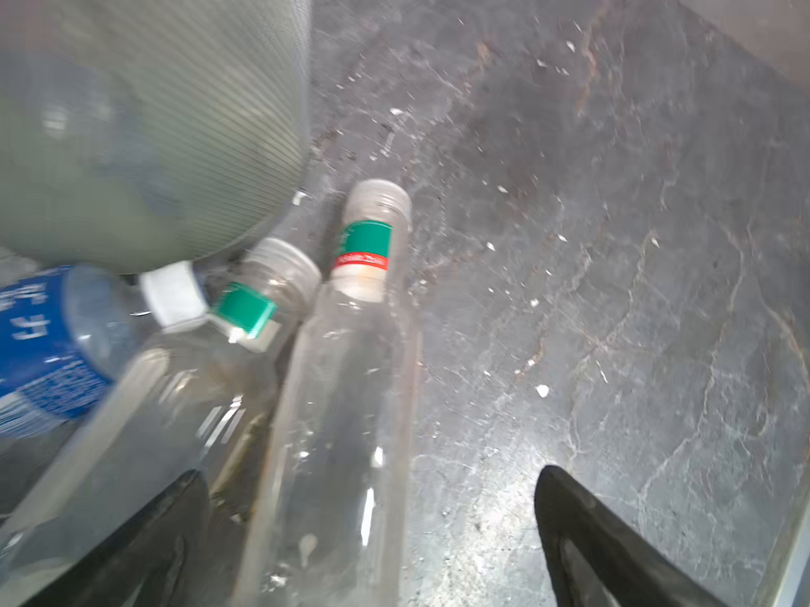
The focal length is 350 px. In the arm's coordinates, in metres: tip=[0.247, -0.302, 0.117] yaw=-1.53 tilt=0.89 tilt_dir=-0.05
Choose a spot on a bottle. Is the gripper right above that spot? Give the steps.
Bottle: pixel (320, 566)
Spot straight below the gripper: (359, 484)
Error right in the picture ≈ -0.013 m
Error up in the picture ≈ -0.023 m
Picture right, in the arm's axes = (cos(yaw), sin(yaw)) = (cos(-1.53), sin(-1.53)) = (0.041, -0.999)
Picture up, in the arm's axes = (-sin(yaw), cos(yaw)) = (0.999, 0.041)
Move = error right × picture right + error up × picture up = -0.013 × (0.041, -0.999) + (-0.023) × (0.999, 0.041) = (-0.024, 0.012) m
Target = tip + move = (0.247, -0.302) + (-0.024, 0.012) = (0.223, -0.290) m
Length of the move = √((-0.024)² + 0.012²) = 0.027 m
Lined up (within 0.02 m)? 0.027 ≥ 0.02, so no
